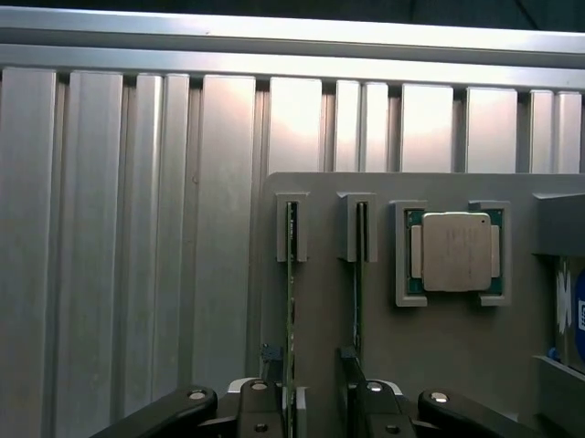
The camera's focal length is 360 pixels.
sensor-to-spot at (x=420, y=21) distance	1089 mm
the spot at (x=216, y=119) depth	214 mm
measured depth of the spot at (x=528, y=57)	220 mm
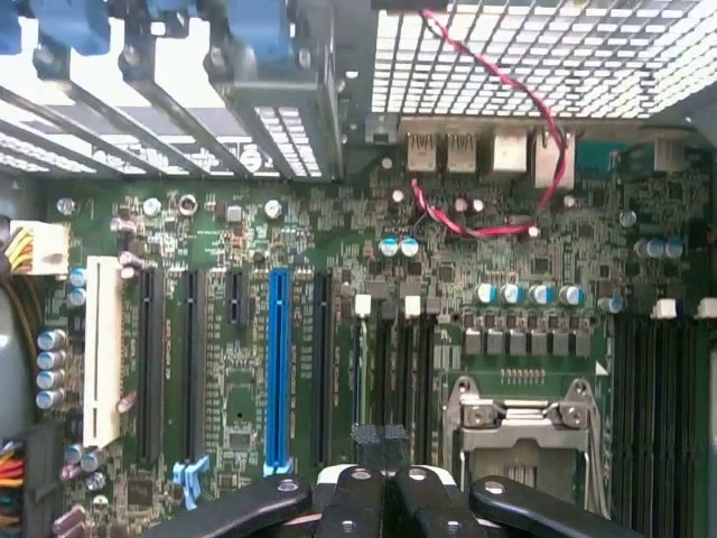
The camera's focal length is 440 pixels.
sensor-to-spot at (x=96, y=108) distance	124 mm
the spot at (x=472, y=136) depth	194 mm
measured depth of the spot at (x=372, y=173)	212 mm
